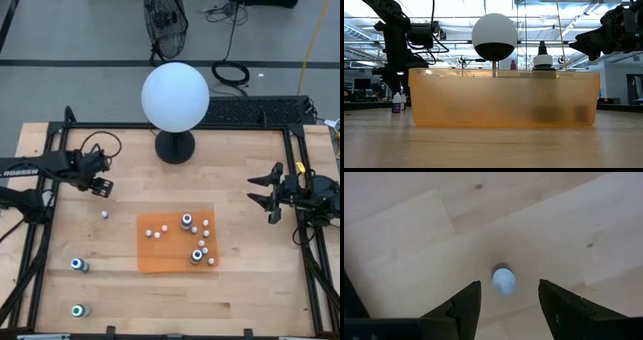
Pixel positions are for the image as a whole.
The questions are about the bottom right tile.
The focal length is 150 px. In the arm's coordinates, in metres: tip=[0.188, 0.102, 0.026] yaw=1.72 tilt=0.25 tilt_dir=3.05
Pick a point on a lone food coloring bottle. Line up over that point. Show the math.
Lone food coloring bottle: pixel (503, 280)
Going straight down, the gripper lands at: (506, 278)
Gap right in the image ≈ -0.002 m
Gap up in the image ≈ -0.001 m
Image right, in the arm's axes = (cos(yaw), sin(yaw)) = (cos(1.72), sin(1.72)) = (-0.149, 0.989)
Image up, in the arm's axes = (-sin(yaw), cos(yaw)) = (-0.989, -0.149)
Move = gap right × image right + gap up × image up = -0.002 × (-0.149, 0.989) + (-0.001) × (-0.989, -0.149) = (0.001, -0.002) m
Goal = tip + move = (0.188, 0.102) + (0.001, -0.002) = (0.189, 0.100) m
Distance to move = √(0.001² + (-0.002)²) = 0.002 m
Lined up before moving (within 0.02 m)? 0.002 < 0.02, so yes
